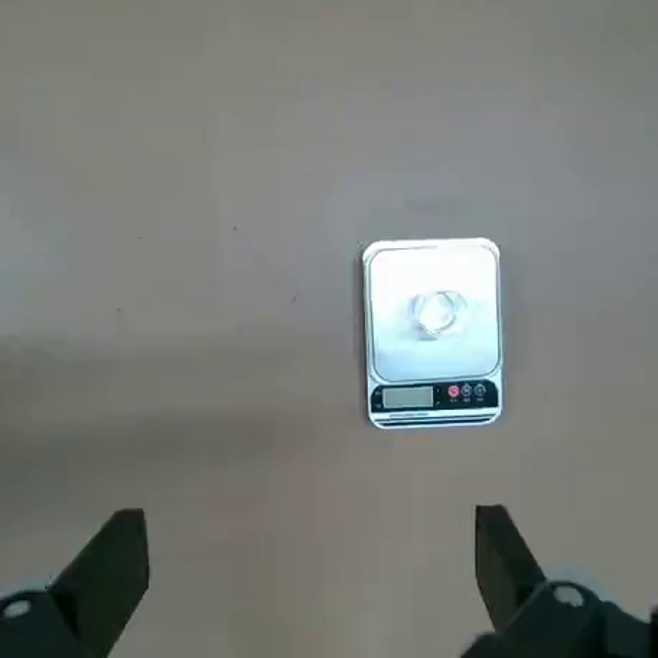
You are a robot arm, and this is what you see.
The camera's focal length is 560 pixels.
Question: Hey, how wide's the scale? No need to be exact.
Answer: Looks like 0.14 m.

